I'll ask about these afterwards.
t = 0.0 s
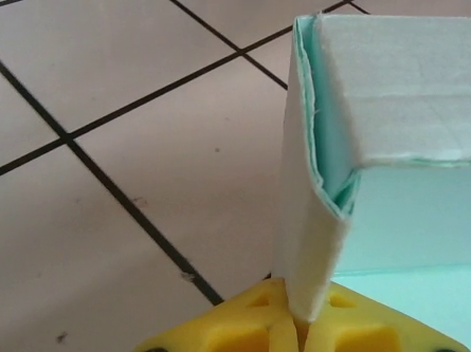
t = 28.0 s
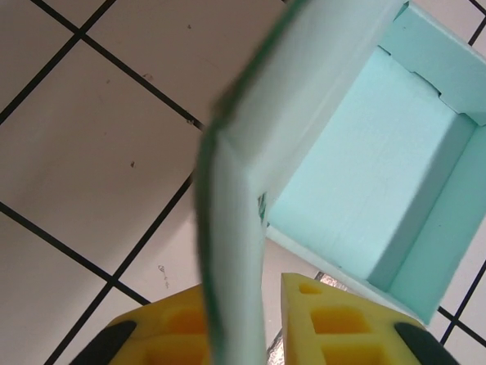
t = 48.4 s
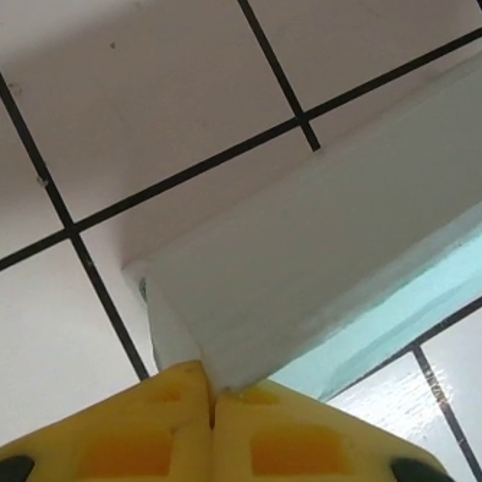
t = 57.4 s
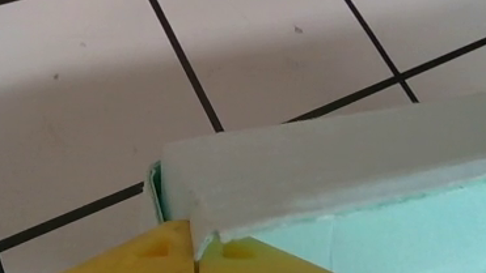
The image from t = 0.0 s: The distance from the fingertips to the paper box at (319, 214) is 4.5 cm.
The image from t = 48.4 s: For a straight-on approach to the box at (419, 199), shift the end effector 4.3 cm right and 1.9 cm up.
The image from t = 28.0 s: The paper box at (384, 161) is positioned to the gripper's right.
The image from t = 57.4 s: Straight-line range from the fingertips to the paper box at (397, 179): 3.9 cm.
